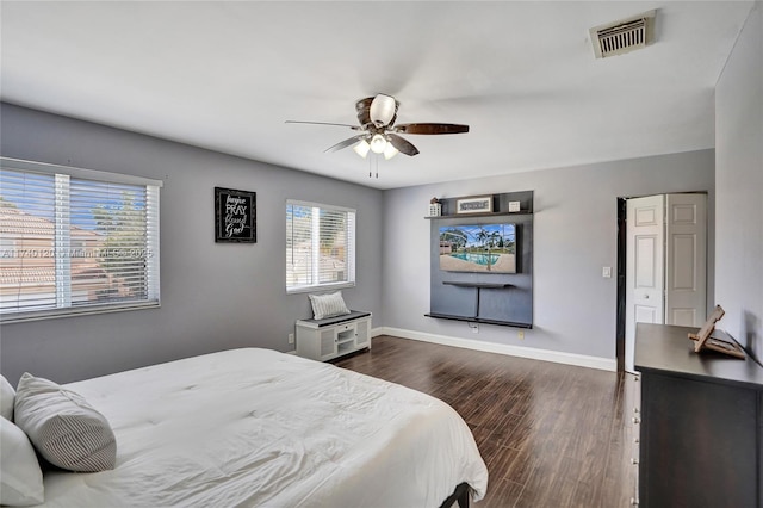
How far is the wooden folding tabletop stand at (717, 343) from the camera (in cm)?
155.2
